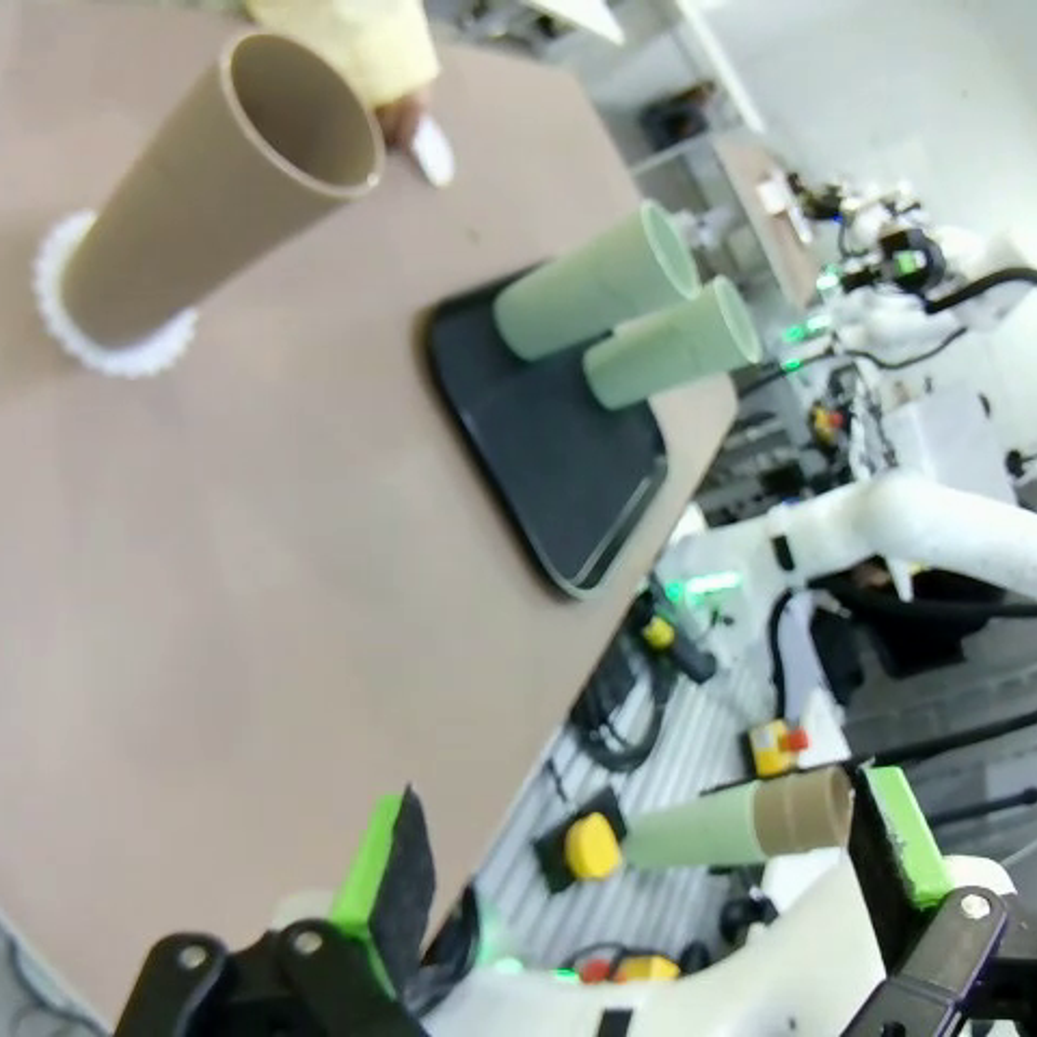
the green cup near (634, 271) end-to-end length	6.9 inches.
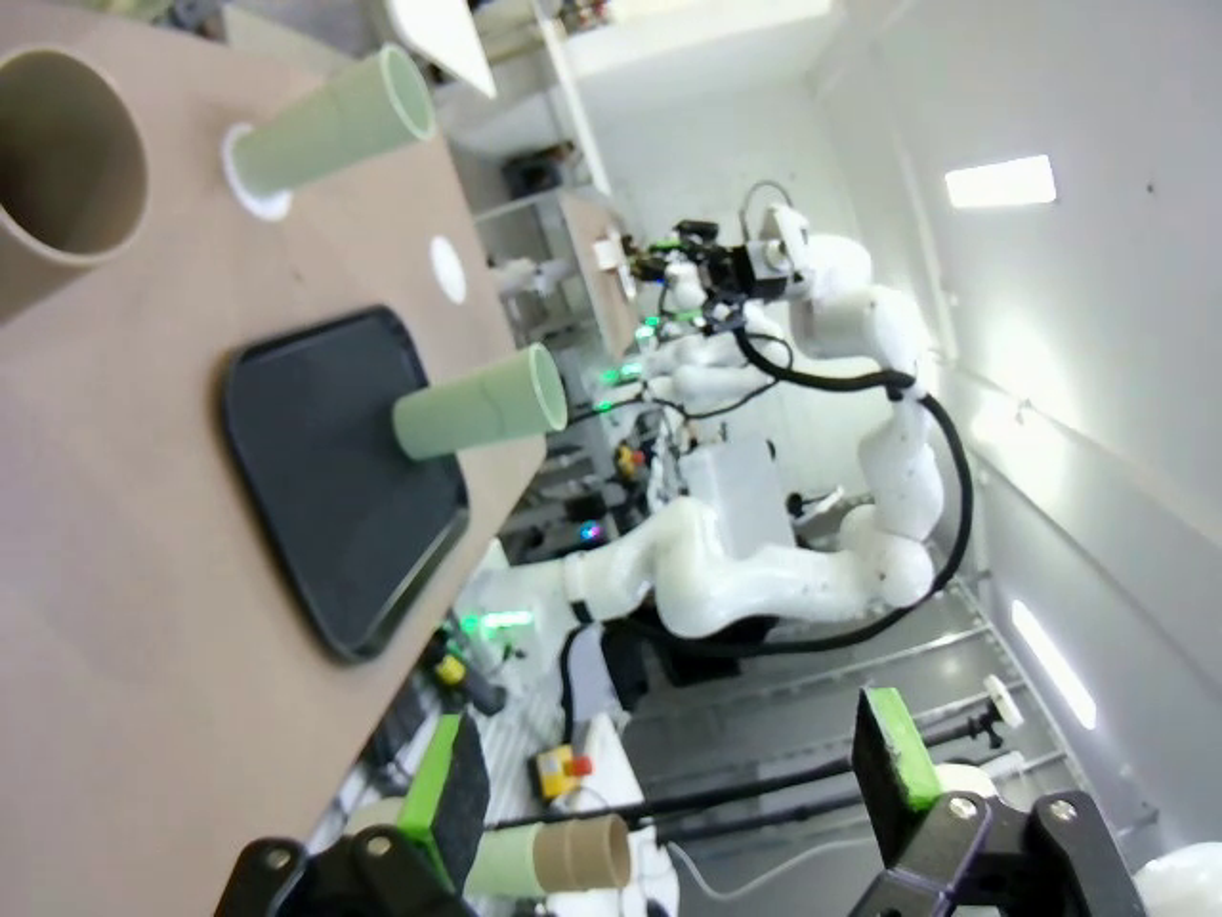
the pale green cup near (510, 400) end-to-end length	7.0 inches.
